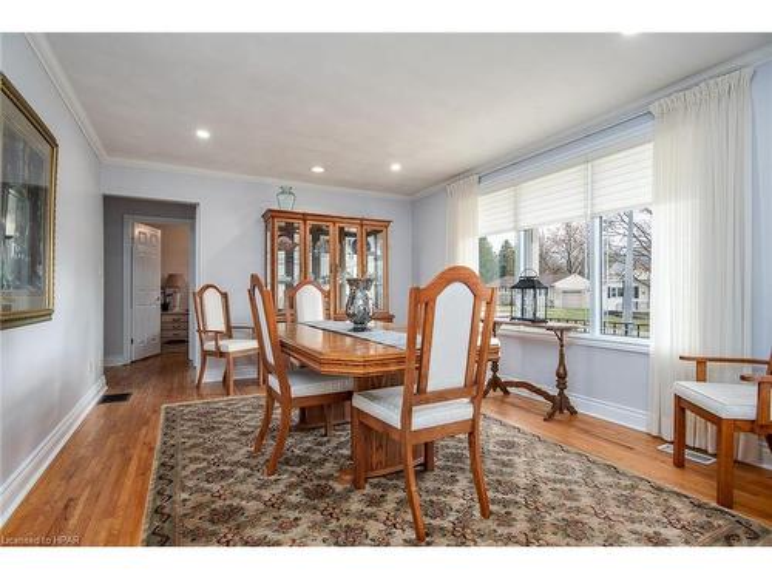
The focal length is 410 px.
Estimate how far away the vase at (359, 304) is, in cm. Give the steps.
Opposite edges: (358, 277), (358, 331)
Real size ≈ 37.9 cm
Size in the image = 331 - 277 = 54 px
Distance = focal length * real size / size in the image = 410 * 37.9 / 54 = 287.8 cm
